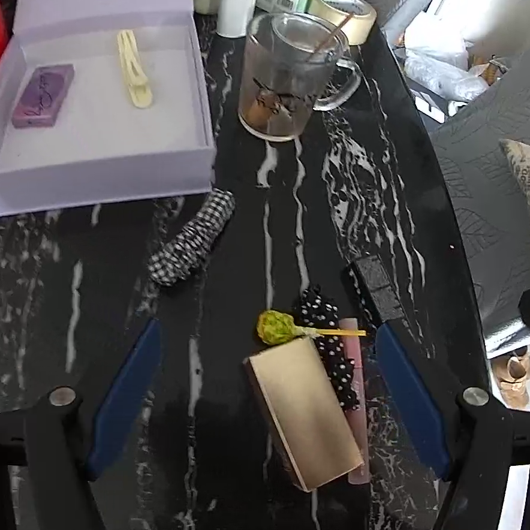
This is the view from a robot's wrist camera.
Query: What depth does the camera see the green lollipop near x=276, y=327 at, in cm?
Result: 25.4
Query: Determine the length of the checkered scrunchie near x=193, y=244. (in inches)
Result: 3.7
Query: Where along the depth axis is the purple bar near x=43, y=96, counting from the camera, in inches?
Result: 12.9
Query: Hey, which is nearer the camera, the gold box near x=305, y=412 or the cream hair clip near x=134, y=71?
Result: gold box
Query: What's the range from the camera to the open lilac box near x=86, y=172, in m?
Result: 0.264
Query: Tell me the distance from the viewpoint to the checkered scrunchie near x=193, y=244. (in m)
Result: 0.268
